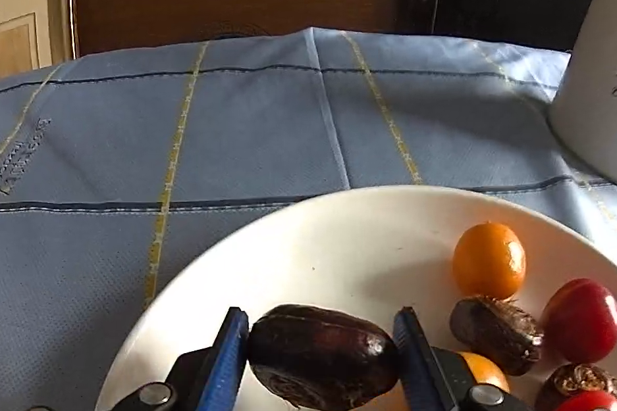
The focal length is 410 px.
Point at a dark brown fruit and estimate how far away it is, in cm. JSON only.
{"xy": [323, 360], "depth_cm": 10.1}
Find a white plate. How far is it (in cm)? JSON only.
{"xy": [363, 252], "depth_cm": 18.6}
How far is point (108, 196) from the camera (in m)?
0.222
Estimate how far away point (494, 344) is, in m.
0.136
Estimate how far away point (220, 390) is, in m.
0.085
